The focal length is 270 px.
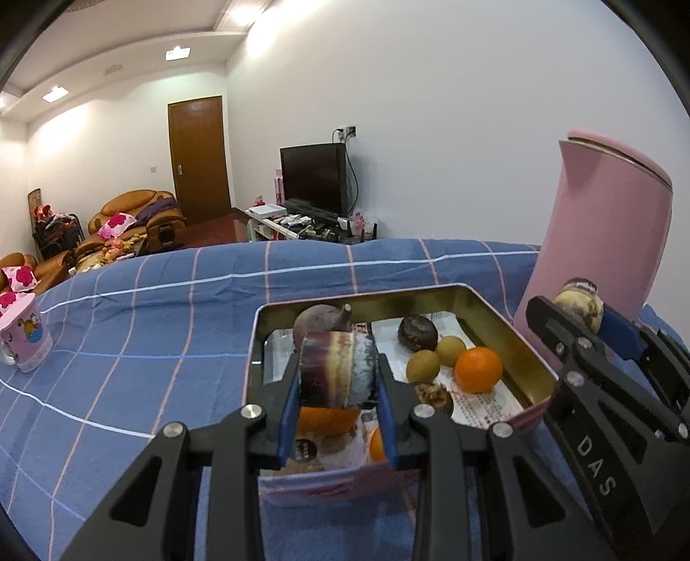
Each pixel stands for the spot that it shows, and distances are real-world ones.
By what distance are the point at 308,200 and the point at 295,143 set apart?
2.205 feet

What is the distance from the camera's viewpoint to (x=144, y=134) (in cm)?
257.9

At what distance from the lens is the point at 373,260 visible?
0.911 feet

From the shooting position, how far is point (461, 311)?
0.254m

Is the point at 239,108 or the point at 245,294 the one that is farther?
the point at 239,108

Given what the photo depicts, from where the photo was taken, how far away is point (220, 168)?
3607mm

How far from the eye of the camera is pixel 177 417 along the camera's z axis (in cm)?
16.5

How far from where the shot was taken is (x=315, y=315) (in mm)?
202

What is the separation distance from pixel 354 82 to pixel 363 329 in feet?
5.292

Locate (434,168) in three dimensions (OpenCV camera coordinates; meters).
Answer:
(0.443, -0.576, 1.050)

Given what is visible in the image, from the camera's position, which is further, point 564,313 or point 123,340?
point 123,340

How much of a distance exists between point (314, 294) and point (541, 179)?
949 mm

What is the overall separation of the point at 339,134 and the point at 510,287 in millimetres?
1544

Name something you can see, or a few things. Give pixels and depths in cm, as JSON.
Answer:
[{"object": "orange", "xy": [479, 369], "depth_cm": 17.1}]

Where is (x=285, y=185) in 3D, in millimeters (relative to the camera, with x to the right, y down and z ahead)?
(-412, -866, 1939)

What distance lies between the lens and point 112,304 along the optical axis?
254 millimetres

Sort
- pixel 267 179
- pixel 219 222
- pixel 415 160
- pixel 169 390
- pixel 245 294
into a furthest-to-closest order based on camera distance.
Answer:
pixel 219 222
pixel 267 179
pixel 415 160
pixel 245 294
pixel 169 390

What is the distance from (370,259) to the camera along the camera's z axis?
278 mm
